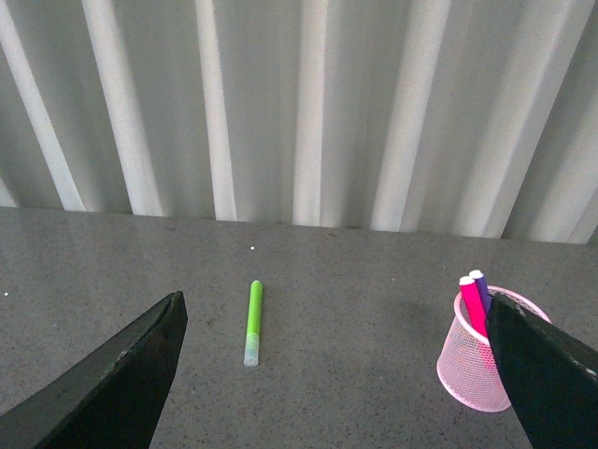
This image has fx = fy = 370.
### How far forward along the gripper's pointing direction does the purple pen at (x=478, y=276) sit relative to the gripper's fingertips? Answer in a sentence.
Along the tool axis, the purple pen at (x=478, y=276) sits beyond the tool tip by 22.2 cm.

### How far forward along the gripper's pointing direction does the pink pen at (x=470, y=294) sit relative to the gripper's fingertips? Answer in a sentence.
Along the tool axis, the pink pen at (x=470, y=294) sits beyond the tool tip by 21.0 cm.

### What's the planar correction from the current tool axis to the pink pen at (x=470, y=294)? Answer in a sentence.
Aligning the claw with the pink pen at (x=470, y=294) in gripper coordinates takes 16.2 cm to the right and 17.1 cm down.

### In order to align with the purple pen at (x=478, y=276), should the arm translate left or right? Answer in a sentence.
Relative to the end effector, the purple pen at (x=478, y=276) falls on the right.

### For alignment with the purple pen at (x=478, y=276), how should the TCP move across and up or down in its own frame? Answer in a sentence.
In the gripper's own frame, pointing the fingers straight at the purple pen at (x=478, y=276) calls for a shift of 17.3 cm to the right and 15.8 cm down.

